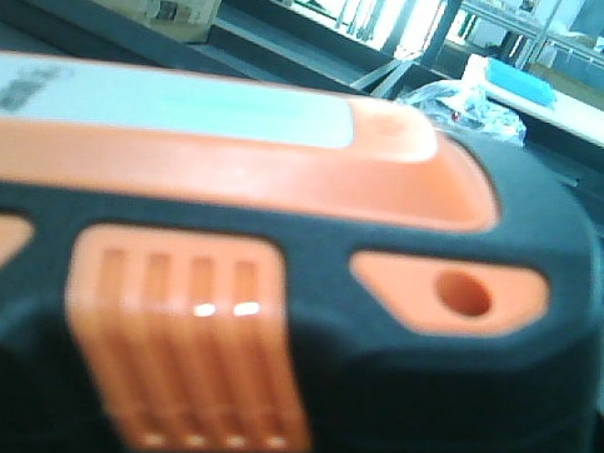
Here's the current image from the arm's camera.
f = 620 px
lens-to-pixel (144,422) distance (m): 0.063
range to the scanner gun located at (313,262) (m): 0.061
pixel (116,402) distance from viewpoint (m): 0.062
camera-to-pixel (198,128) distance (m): 0.078
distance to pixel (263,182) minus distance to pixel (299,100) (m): -0.025
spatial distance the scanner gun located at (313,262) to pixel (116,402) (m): 0.023
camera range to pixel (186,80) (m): 0.095
